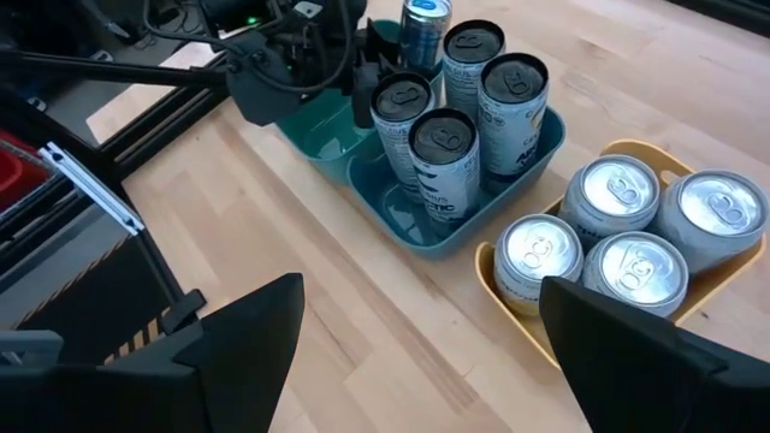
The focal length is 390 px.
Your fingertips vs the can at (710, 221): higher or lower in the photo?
lower
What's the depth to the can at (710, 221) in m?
0.271
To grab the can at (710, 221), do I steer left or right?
right
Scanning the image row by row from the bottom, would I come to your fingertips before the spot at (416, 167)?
yes
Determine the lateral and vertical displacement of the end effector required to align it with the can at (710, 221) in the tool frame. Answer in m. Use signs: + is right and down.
[0.217, 0.042]
